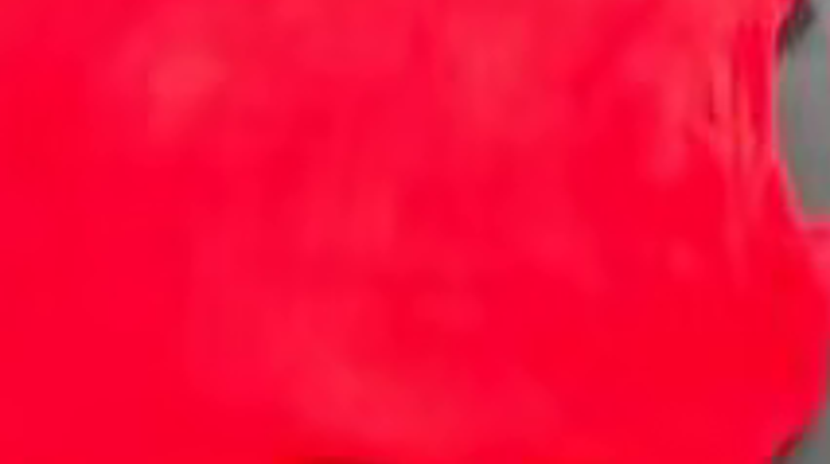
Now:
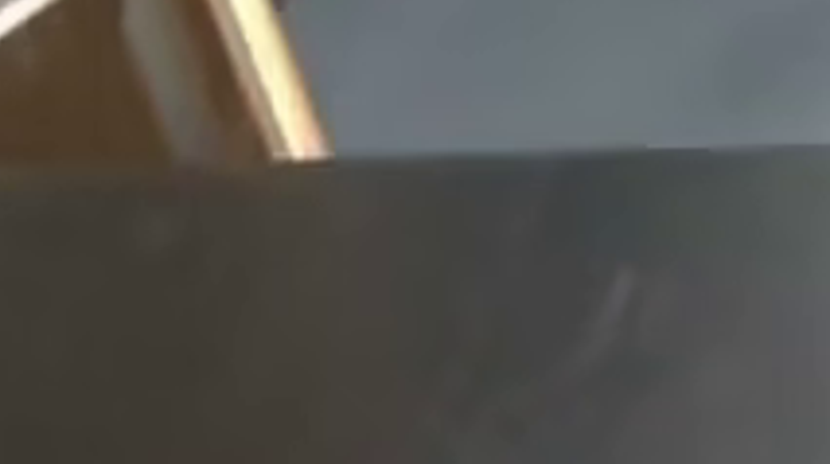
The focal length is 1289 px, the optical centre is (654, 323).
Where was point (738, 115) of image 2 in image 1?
out of view
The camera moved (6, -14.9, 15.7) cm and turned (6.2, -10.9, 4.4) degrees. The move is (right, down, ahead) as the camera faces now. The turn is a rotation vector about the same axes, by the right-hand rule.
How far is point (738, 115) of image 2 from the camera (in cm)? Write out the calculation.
Same point in image 1: out of view, so can't triangulate
Depth ≈ 226.2 cm
